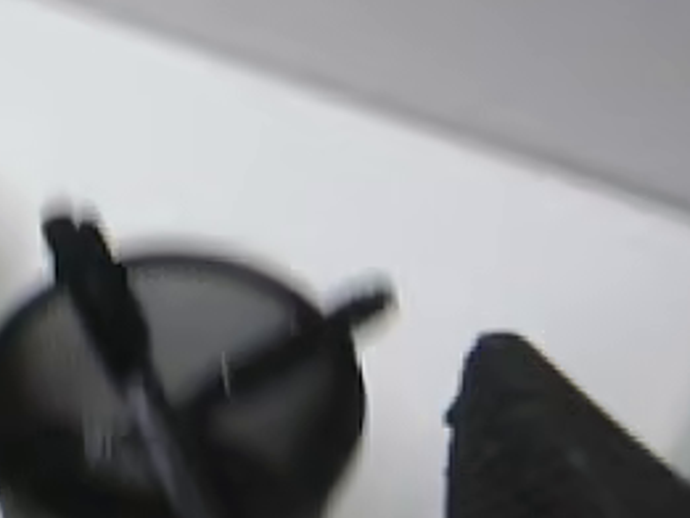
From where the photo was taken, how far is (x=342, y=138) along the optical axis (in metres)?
0.474

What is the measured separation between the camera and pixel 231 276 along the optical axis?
31.2cm

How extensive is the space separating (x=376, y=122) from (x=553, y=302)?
0.321 feet

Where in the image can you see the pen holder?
(167, 503)

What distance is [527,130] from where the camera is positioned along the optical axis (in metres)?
0.467

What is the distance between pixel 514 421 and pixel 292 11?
1.241 ft

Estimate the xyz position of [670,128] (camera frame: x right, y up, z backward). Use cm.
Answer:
(10.6, 4.3, -43.6)

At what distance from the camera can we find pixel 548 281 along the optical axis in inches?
17.34

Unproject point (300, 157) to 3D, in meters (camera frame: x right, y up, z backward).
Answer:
(-0.016, 0.037, -0.465)

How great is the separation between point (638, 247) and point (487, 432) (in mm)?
357

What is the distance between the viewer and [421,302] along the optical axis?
42.8 cm

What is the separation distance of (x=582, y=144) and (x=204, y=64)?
0.469 feet

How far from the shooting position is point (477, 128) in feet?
1.562

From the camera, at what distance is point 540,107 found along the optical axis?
45.4 cm

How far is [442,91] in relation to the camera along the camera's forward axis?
0.470 m
